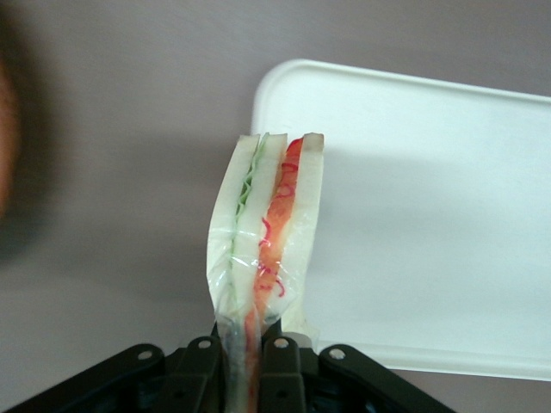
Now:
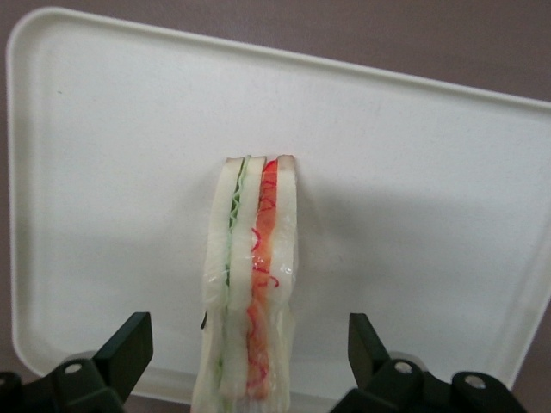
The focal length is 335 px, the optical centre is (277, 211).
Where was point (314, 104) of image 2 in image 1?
[498, 128]
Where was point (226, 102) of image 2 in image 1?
[428, 130]
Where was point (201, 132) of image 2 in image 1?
[404, 155]
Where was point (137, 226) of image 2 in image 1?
[342, 233]
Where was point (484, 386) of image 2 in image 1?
on the gripper
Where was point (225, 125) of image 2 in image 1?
[424, 148]
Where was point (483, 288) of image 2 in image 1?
out of view
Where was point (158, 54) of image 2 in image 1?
[377, 93]
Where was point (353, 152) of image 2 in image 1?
[523, 164]
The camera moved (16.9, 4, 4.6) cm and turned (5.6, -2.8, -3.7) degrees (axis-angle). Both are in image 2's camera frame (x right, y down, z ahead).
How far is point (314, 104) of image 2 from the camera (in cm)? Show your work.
Same point in image 1: (498, 128)
Lens distortion: small
Without the rotation = (498, 128) rotated by (-5.6, 2.8, 3.7) degrees = (522, 175)
Parallax in x = 522 − 314 = 208 px
Pixels from centre = 522 − 277 = 245 px
Depth = (focal length × move right − pixels from centre × move ahead) / parallax = (335 × 16.9 − 245 × 4.6) / 208 = (5661.5 − 1127) / 208 = 4534.5 / 208 = 21.8 cm
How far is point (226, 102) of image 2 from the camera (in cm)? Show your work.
Same point in image 1: (428, 130)
Lens distortion: small
Without the rotation = (428, 130) rotated by (-5.6, 2.8, 3.7) degrees = (449, 173)
Parallax in x = 449 − 226 = 223 px
Pixels from centre = 449 − 277 = 172 px
Depth = (focal length × move right − pixels from centre × move ahead) / parallax = (335 × 16.9 − 172 × 4.6) / 223 = (5661.5 − 791.2) / 223 = 4870.3 / 223 = 21.8 cm
